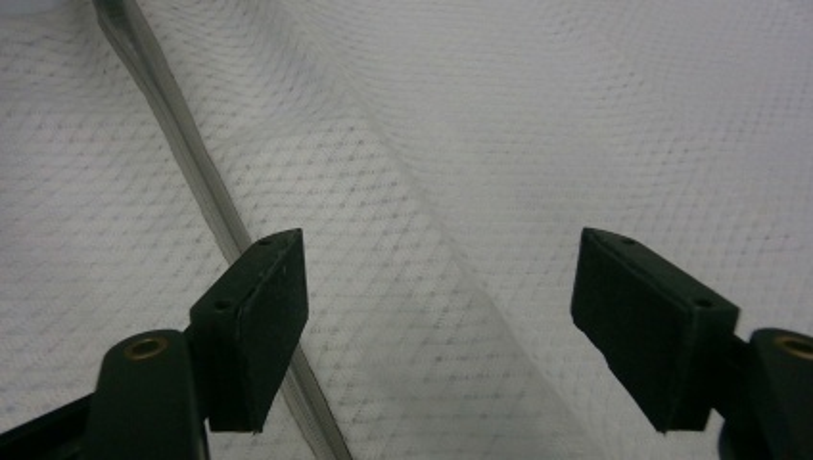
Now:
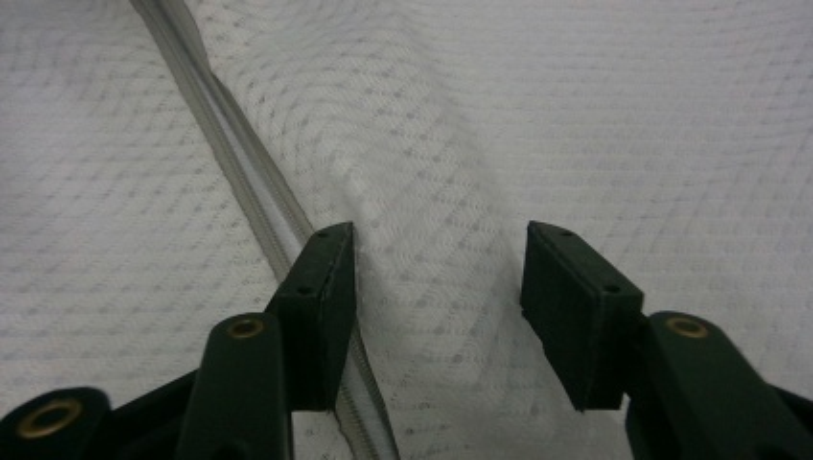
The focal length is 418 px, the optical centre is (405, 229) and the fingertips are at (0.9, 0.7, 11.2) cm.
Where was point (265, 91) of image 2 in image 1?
[253, 158]
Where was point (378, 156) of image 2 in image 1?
[341, 216]
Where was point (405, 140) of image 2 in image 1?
[369, 198]
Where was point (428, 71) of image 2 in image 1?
[388, 143]
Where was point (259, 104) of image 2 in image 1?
[248, 169]
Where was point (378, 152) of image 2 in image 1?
[341, 211]
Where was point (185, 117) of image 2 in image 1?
[177, 179]
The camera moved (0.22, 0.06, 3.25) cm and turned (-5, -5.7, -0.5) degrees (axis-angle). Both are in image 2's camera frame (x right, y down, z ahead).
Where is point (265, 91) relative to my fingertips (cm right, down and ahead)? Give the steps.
Match in image 1: (253, 158)
Lens distortion: small
With the camera's turn undone = (253, 158) rotated by (5, 5.7, 0.5) degrees = (297, 121)
Shift in x = 297 − 265 = 32 px
Pixels from centre = 297 − 405 = -108 px
Depth = (focal length × move right − pixels from centre × move ahead) ÷ shift = (418 × 0.22 − (-108) × 3.25) ÷ 32 = (91.96 − (-351)) ÷ 32 = 442.96 ÷ 32 = 13.8 cm
Right of the camera = (x − centre x) × depth ÷ focal length = (265 − 405) × 13.8 ÷ 418 = -4.6 cm
Down from the camera = (y − centre y) × depth ÷ focal length = (91 − 229) × 13.8 ÷ 418 = -4.6 cm
Offset = (right, down, depth) − fingertips = (-4.6, -4.6, 13.8) − (0.9, 0.7, 11.2) = (-5.5, -5.3, 2.6) cm
Is that point where the fingertips would close? no
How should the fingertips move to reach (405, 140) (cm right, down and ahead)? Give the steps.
Match in image 1: (369, 198)
Lens distortion: small
With the camera's turn undone = (369, 198) rotated by (5, 5.7, 0.5) degrees = (411, 161)
Shift in y = 161 − 140 = 21 px
Pixels from centre = 161 − 229 = -68 px
Depth = (focal length × move down − pixels from centre × move ahead) ÷ shift = (418 × 0.06 − (-68) × 3.25) ÷ 21 = (25.08 − (-221)) ÷ 21 = 246.08 ÷ 21 = 11.7 cm
Right of the camera = (x − centre x) × depth ÷ focal length = (405 − 405) × 11.7 ÷ 418 = 0.0 cm
Down from the camera = (y − centre y) × depth ÷ focal length = (140 − 229) × 11.7 ÷ 418 = -2.5 cm
Offset = (right, down, depth) − fingertips = (0.0, -2.5, 11.7) − (0.9, 0.7, 11.2) = (-0.9, -3.2, 0.5) cm
Is that point where the fingertips would close? no
